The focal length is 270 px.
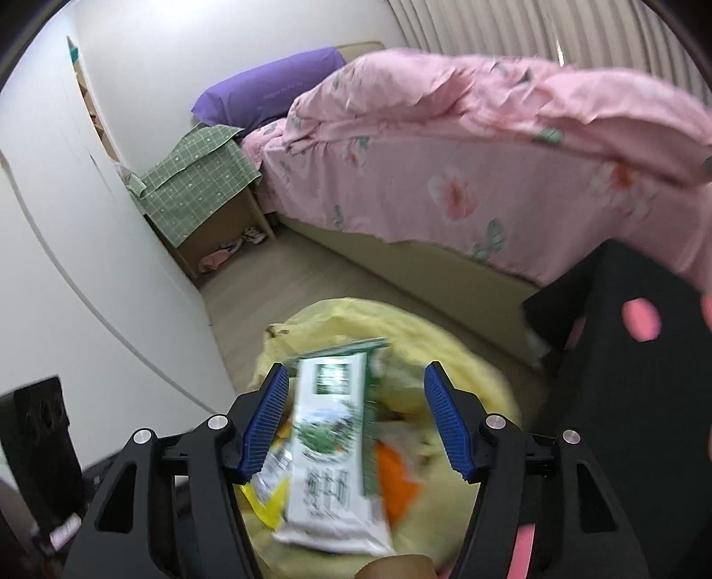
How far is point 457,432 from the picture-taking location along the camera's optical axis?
76 mm

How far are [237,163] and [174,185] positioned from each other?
1.149 feet

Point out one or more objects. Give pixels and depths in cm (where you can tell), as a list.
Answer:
- green checked cloth [200,178]: 115.4 cm
- black box [623,379]
- blurred milk carton [329,450]: 16.6 cm

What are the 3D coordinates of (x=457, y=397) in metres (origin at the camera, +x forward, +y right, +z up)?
(0.089, 0.036, -0.035)

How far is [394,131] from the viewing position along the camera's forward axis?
482 millimetres

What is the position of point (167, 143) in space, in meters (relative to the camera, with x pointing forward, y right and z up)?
(1.200, -1.165, 0.965)

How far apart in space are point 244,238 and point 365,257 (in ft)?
3.659

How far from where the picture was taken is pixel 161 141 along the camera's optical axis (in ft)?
3.833

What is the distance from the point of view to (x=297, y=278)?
125.7 centimetres

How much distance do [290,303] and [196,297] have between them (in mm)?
587

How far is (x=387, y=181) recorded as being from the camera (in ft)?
1.977

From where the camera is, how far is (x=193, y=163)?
3.588 feet

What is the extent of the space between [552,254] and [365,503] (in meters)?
0.440

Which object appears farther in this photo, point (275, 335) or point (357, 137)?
point (357, 137)

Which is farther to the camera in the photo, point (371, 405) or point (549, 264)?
point (549, 264)

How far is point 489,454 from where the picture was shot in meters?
0.063

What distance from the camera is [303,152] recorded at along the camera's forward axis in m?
0.825

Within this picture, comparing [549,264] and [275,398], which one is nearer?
[275,398]
